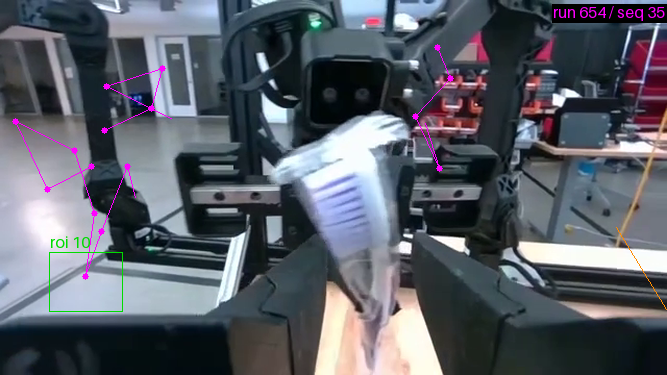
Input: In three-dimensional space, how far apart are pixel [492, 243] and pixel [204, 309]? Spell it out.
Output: one hundred sixty-three centimetres
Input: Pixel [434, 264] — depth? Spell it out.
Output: nine centimetres
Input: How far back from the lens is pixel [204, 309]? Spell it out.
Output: one hundred seventy-three centimetres
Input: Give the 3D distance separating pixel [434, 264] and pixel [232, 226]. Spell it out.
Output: sixteen centimetres
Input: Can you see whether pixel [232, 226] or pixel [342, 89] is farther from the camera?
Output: pixel [232, 226]
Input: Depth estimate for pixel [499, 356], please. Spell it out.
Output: six centimetres
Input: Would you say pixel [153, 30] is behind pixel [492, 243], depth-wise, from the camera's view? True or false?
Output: true
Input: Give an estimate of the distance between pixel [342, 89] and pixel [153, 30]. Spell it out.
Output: six hundred six centimetres
